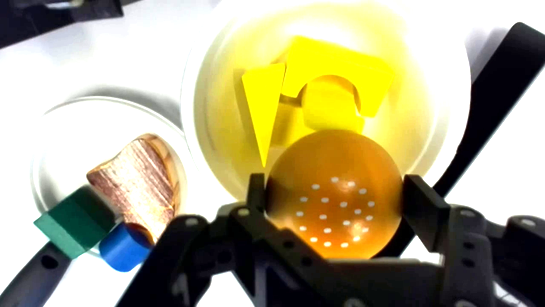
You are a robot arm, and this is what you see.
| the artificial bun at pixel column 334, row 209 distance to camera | 145 millimeters |
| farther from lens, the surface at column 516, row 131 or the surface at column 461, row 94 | The surface at column 516, row 131 |
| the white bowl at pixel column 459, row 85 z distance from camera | 173 millimeters |
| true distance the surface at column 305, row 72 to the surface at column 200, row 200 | 127 millimeters |
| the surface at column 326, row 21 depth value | 191 millimeters |
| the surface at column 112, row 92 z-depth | 225 millimeters |
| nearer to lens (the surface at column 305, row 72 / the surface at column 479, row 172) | The surface at column 305, row 72 |
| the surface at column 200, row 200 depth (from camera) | 242 millimeters |
